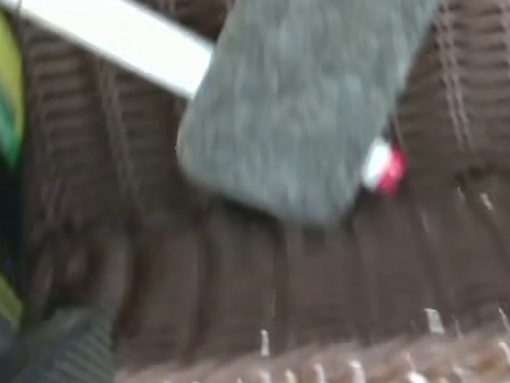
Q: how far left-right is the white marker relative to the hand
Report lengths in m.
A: left by 0.076 m
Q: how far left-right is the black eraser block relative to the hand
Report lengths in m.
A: left by 0.014 m
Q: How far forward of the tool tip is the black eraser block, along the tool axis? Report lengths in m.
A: 0.117 m
